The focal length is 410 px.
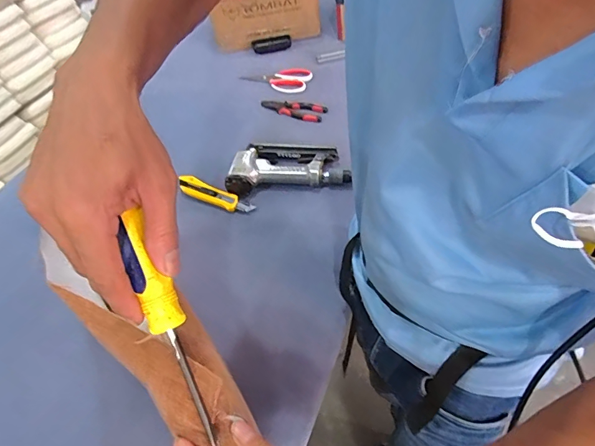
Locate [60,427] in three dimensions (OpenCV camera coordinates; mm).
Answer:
(-308, 266, 548)

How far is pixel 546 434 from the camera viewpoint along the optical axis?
0.854 feet

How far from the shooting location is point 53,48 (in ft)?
5.178

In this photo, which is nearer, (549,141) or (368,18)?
(549,141)

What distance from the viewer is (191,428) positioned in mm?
294

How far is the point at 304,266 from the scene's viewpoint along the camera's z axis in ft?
2.149

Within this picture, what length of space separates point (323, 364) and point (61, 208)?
15.72 inches

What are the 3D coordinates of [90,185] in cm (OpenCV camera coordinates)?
(-11.5, -2.1, 23.4)

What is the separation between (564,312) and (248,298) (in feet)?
1.336

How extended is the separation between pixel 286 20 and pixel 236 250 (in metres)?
0.741

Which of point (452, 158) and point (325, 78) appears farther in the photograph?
point (325, 78)

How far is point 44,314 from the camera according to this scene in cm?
66.2

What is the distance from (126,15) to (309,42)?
3.078 feet

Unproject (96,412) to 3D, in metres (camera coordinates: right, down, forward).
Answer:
(-0.264, 0.251, 0.554)

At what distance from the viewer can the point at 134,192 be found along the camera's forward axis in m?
0.255

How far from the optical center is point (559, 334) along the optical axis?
1.124 ft

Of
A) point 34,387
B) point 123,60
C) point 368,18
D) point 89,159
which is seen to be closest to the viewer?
point 89,159

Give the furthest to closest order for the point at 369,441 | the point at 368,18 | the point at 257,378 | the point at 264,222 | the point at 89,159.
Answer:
the point at 369,441
the point at 264,222
the point at 257,378
the point at 368,18
the point at 89,159

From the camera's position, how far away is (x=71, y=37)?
1.648 meters

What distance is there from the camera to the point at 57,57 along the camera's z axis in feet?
5.209

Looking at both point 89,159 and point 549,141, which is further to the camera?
point 89,159

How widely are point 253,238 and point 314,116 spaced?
1.165 ft

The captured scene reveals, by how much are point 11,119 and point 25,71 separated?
17.6 centimetres
